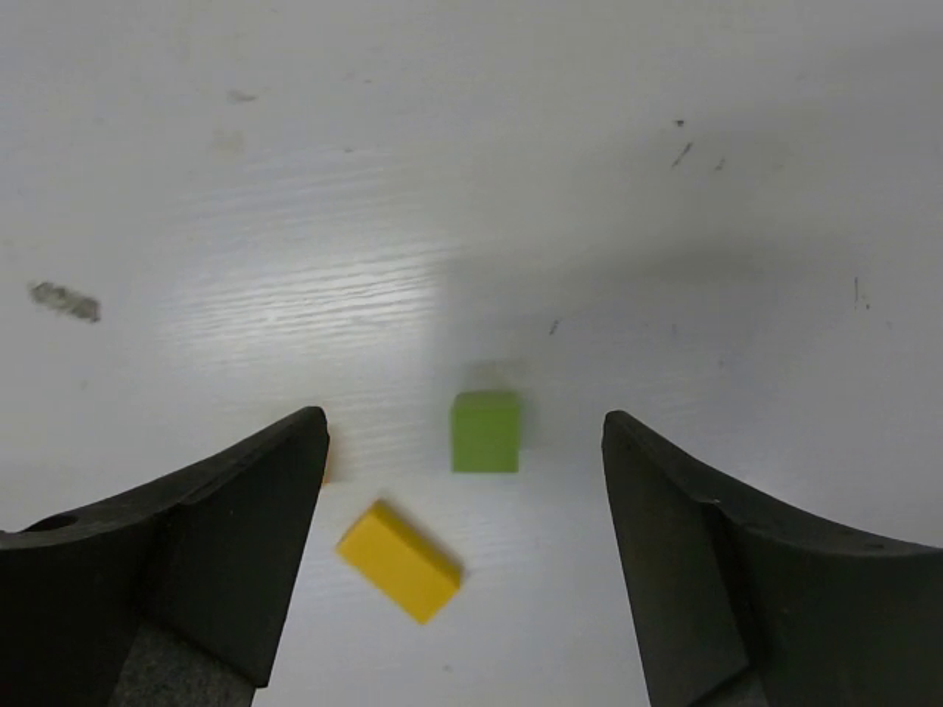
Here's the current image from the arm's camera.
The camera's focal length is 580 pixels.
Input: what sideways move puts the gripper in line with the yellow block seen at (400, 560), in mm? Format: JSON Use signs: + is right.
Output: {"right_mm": -29}
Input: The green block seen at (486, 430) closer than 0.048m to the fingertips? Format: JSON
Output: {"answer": false}
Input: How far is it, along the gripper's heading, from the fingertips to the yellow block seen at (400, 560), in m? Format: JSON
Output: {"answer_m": 0.005}
